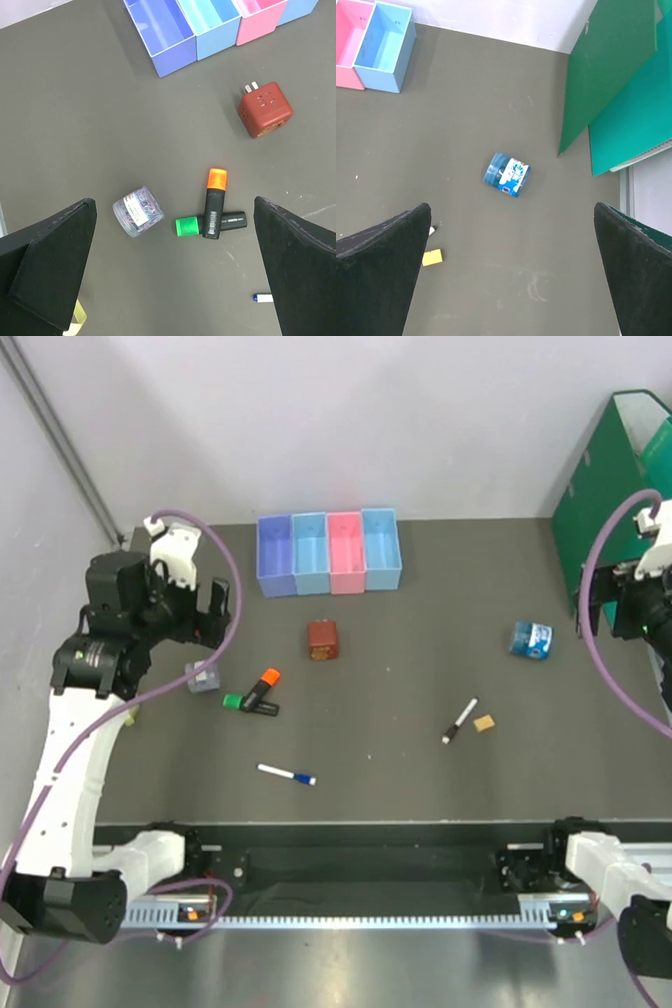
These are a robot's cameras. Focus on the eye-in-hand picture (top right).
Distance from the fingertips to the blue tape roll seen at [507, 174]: 34 cm.
